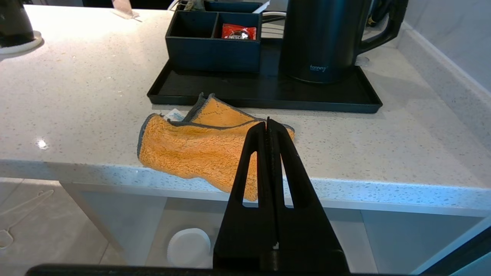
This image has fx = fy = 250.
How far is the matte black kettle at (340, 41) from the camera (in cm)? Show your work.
Physical size ~ 17.5 cm
Opposite edges: (283, 41), (387, 41)
Apparent size = 387 - 283 = 104 px
Depth = focal length * physical size / apparent size = 250 * 17.5 / 104 = 42.1 cm
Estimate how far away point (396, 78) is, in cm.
46.2
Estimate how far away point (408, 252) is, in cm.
48.3
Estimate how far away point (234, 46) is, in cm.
41.8
